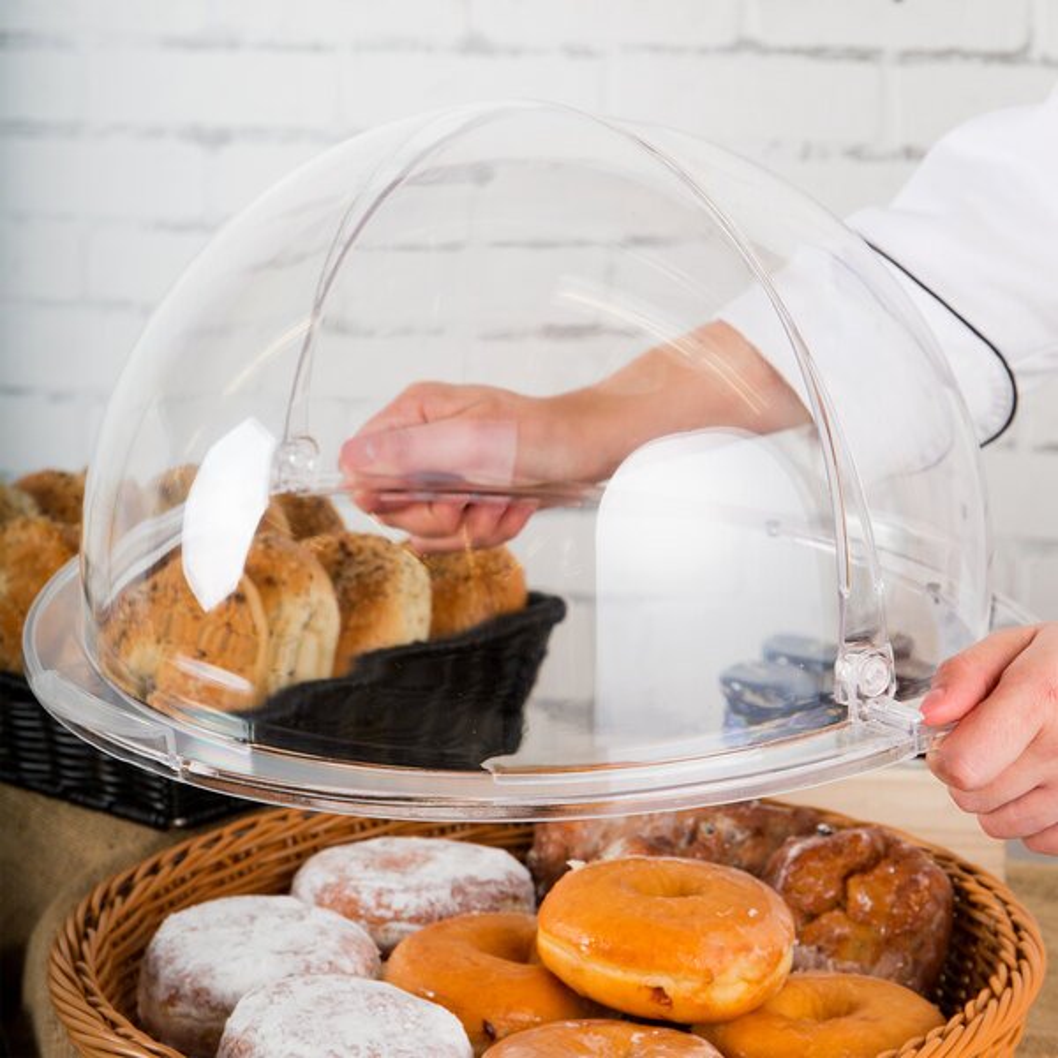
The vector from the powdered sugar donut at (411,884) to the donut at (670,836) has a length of 11.4 centimeters.
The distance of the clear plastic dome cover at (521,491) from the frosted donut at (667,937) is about 16.6 centimeters.
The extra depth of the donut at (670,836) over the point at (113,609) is 12.3 centimeters.
